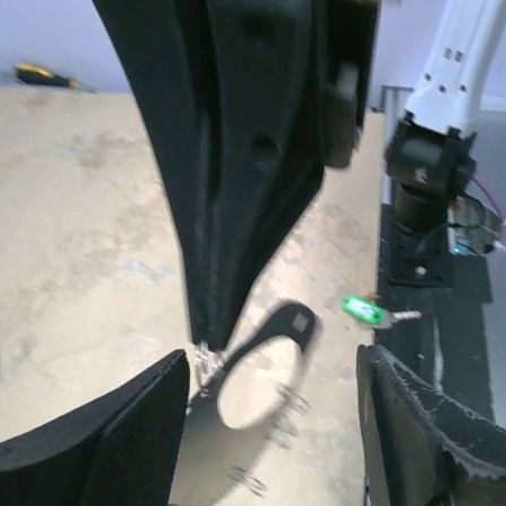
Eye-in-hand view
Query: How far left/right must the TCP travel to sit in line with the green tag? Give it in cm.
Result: 6.6 cm right
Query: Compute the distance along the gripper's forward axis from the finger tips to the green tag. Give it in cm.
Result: 23.7 cm
